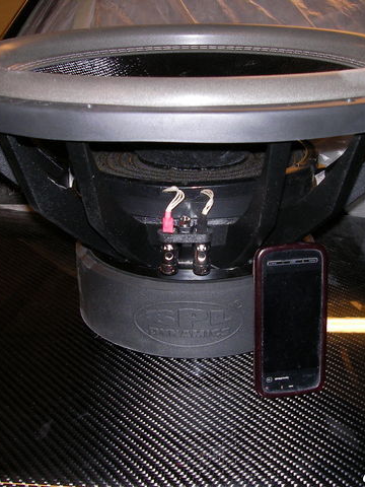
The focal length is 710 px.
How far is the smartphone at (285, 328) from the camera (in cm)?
50.5
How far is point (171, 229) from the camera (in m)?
0.512
